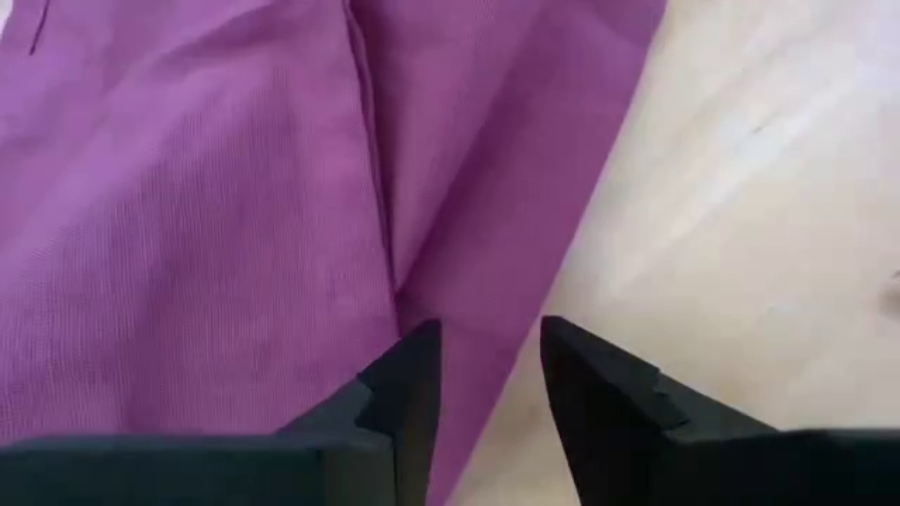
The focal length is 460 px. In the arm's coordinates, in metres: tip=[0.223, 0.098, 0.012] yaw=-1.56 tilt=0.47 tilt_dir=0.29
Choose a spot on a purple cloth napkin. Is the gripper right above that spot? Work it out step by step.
Purple cloth napkin: at (301, 167)
Spot straight below the gripper: (500, 331)
Error right in the picture ≈ -0.058 m
Error up in the picture ≈ 0.049 m
Picture right, in the arm's axes = (cos(yaw), sin(yaw)) = (cos(-1.56), sin(-1.56)) = (0.011, -1.000)
Picture up, in the arm's axes = (-sin(yaw), cos(yaw)) = (1.000, 0.011)
Move = error right · picture right + error up · picture up = -0.058 · (0.011, -1.000) + 0.049 · (1.000, 0.011) = (0.048, 0.059) m
New position = tip + move = (0.223, 0.098) + (0.048, 0.059) = (0.271, 0.157) m
Distance to move = √(0.048² + 0.059²) = 0.076 m
Lined up (within 0.02 m)? 0.076 ≥ 0.02, so no
